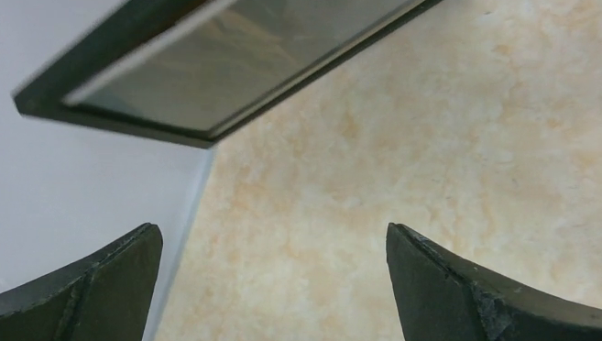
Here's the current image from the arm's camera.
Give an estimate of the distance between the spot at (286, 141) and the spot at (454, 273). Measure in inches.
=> Approximately 21.3 in.
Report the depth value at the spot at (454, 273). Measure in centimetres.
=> Around 9.8 cm.
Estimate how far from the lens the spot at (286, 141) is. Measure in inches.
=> 24.8 in.
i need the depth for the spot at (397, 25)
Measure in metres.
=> Approximately 0.547 m.
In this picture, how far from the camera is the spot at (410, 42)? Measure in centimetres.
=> That's 56.3 cm.
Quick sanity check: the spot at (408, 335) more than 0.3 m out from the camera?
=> No
